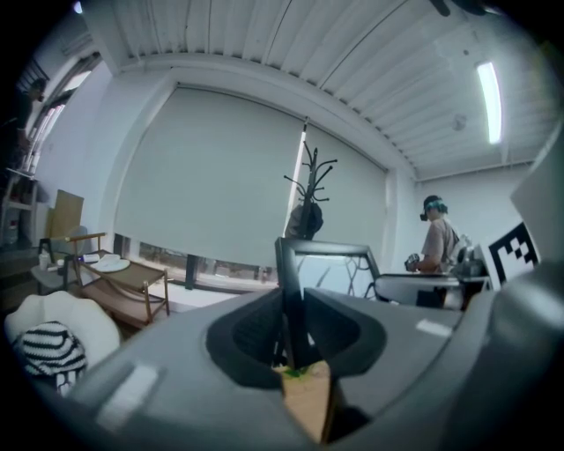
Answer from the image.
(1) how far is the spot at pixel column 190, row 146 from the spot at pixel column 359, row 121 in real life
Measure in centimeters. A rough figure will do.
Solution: 192 cm.
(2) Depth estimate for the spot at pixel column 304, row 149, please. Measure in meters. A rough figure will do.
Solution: 1.36 m.
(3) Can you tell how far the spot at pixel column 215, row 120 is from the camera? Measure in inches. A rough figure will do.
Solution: 40 in.
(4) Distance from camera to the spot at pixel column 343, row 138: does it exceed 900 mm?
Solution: Yep.
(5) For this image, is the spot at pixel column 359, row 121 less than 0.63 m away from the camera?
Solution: Nope.
